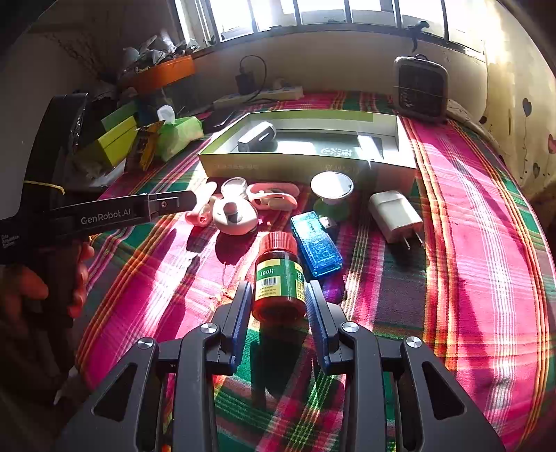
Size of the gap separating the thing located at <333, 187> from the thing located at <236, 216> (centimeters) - 5.0 cm
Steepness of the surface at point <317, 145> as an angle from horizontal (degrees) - 1°
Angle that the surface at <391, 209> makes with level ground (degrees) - 5°
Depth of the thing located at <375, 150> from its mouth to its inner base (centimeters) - 3.3 cm
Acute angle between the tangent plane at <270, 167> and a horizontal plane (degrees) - 90°
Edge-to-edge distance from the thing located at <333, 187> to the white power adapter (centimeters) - 1.6 cm
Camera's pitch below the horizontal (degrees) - 46°
